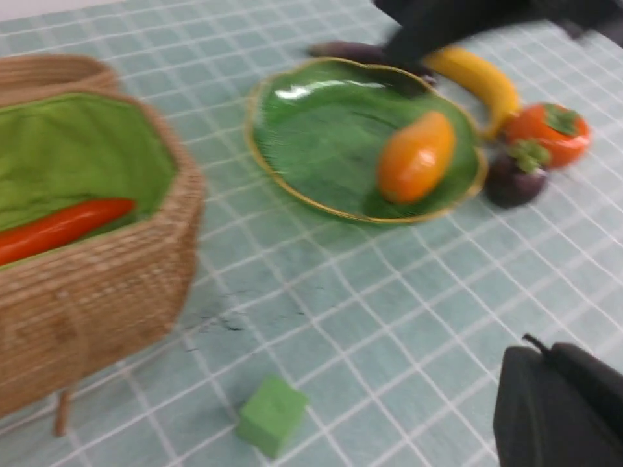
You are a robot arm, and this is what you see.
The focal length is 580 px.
The distance from the camera to point (440, 416) comes out to 44.8 cm.
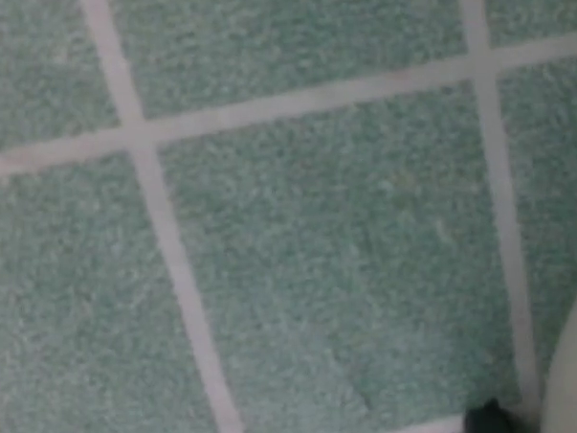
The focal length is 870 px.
The distance from the camera to point (178, 269) comes out to 10.6 cm.
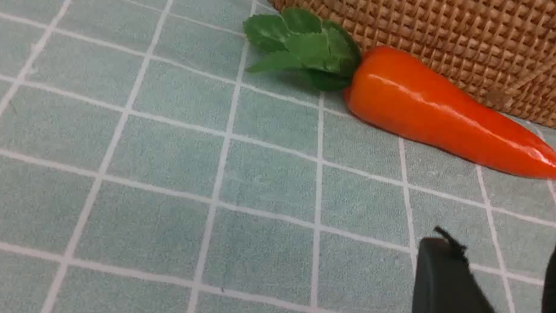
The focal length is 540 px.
The distance from the camera to point (464, 70) comes out to 32.8 cm.
